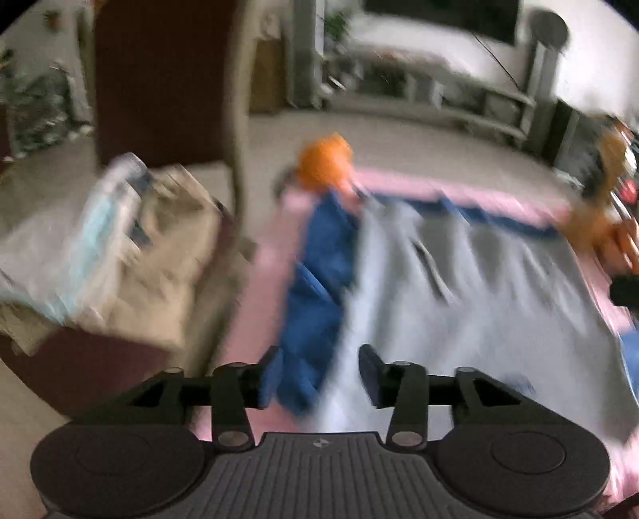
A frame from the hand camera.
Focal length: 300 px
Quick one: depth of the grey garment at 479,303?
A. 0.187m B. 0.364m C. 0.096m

B

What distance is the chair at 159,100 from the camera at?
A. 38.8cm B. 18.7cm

A

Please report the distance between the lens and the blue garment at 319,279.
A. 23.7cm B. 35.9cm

B

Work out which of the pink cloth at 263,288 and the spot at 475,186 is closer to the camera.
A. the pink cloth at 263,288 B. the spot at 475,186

A

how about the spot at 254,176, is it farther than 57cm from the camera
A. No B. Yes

B

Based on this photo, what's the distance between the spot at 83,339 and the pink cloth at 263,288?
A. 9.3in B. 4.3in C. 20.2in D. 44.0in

A

